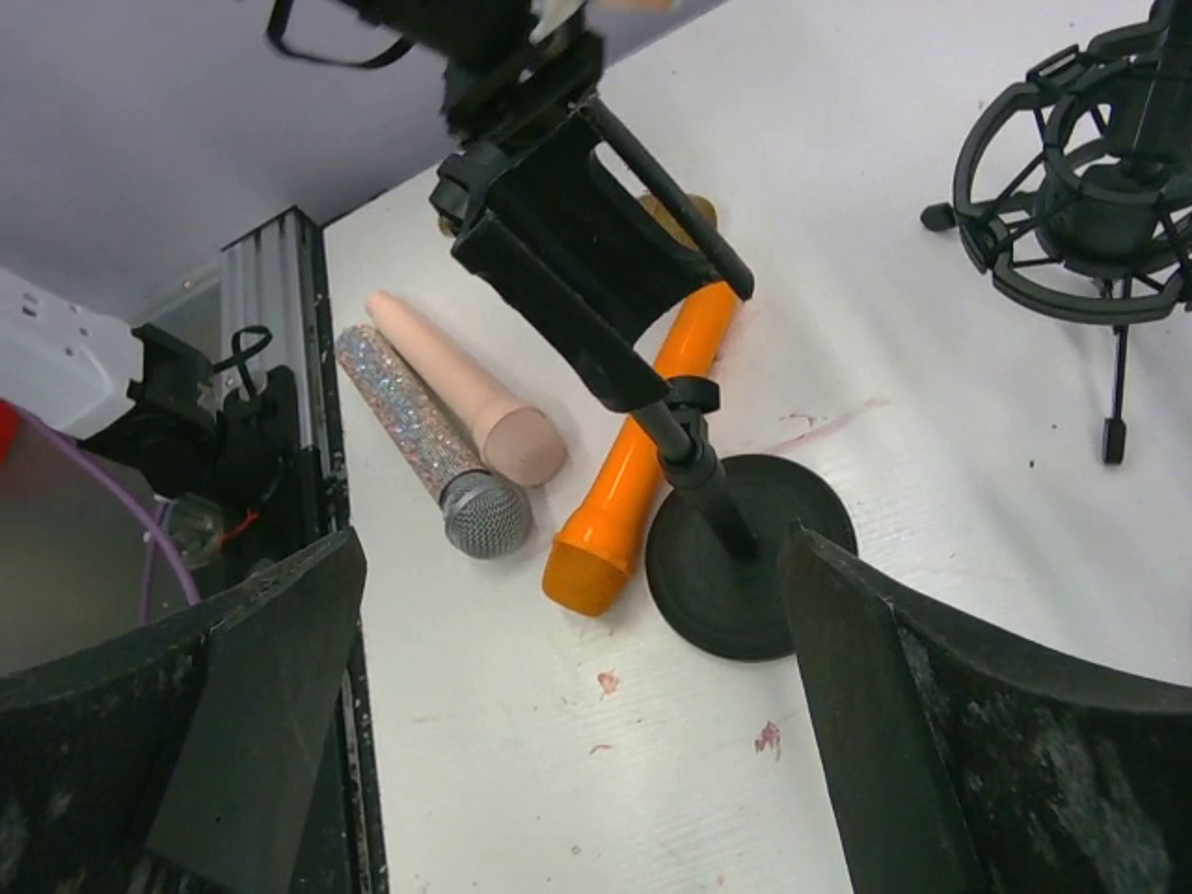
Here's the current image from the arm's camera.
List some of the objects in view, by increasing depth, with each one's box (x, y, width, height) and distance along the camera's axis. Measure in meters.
black microphone shock mount: [343, 0, 514, 661]; 0.145 m
black microphone shock mount: [920, 0, 272, 466]; 0.224 m
orange flashlight: [542, 281, 196, 335]; 0.396 m
glittery microphone: [335, 326, 198, 233]; 0.434 m
beige cylinder: [367, 291, 199, 195]; 0.453 m

